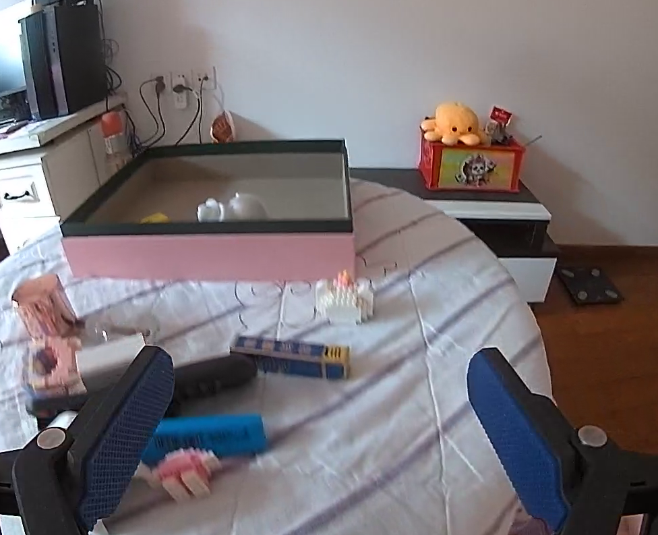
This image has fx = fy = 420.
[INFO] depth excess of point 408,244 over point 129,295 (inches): 2.6
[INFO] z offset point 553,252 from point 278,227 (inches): 35.0
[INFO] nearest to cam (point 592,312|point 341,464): point 341,464
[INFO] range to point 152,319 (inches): 12.5
